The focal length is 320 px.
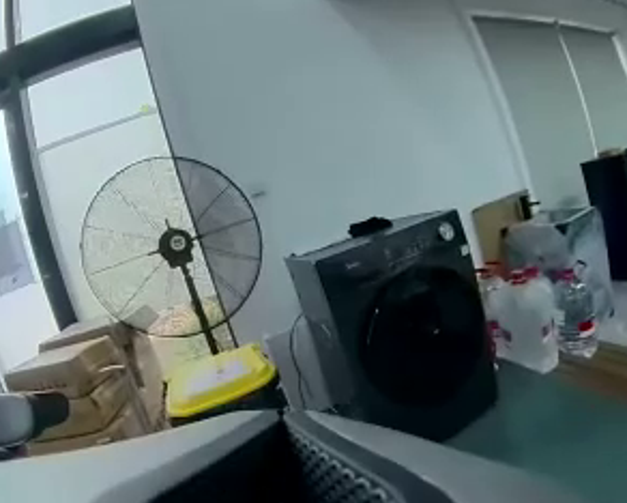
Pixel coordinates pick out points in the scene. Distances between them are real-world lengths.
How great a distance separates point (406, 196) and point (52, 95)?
2458mm

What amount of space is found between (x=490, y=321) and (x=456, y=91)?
1615 millimetres

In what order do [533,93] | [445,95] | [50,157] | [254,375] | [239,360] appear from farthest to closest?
1. [533,93]
2. [445,95]
3. [50,157]
4. [239,360]
5. [254,375]

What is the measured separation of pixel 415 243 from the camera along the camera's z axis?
43.61 inches

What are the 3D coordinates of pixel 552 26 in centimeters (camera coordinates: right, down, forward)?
(276.1, -252.9, 282.9)

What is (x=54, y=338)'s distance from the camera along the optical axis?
1321 millimetres

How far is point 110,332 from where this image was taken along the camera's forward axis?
1.300 meters

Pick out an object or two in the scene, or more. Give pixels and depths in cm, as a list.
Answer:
- washing machine (398,319): 109.1 cm

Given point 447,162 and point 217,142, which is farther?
point 447,162

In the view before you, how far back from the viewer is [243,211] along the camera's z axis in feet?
4.961

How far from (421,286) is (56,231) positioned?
82.25 inches

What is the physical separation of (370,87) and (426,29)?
2.556 feet

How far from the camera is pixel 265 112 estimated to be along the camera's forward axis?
1755 millimetres

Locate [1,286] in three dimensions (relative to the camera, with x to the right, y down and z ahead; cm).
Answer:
(-202.0, 22.8, 156.5)

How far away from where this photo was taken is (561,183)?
8.927ft

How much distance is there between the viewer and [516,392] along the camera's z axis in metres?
1.278

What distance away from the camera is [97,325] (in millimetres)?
1396

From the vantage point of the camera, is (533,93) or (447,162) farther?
(533,93)
